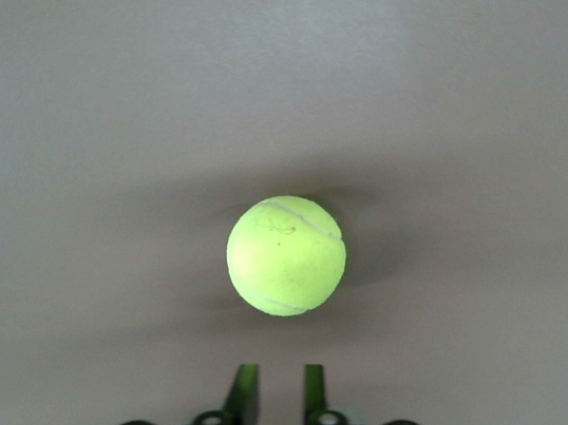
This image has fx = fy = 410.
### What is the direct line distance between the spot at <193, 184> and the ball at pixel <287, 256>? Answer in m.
0.082 metres.

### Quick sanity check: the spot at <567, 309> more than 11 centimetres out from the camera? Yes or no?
Yes.

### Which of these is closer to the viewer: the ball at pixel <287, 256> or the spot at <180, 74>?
The ball at pixel <287, 256>.

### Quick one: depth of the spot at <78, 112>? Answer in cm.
23.9 centimetres.

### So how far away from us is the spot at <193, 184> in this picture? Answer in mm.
247 millimetres.

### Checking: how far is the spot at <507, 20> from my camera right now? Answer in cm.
21.8 centimetres.

